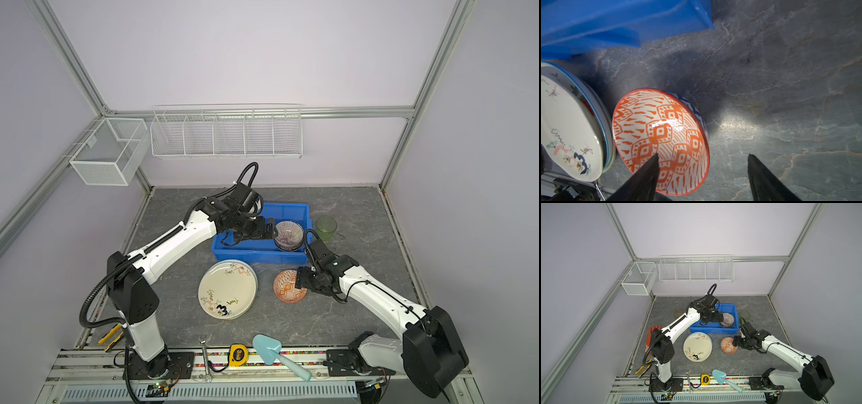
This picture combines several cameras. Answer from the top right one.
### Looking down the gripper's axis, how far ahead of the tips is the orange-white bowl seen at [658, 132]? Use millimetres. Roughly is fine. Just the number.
65

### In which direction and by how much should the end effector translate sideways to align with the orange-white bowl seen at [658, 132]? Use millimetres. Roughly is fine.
left by 63

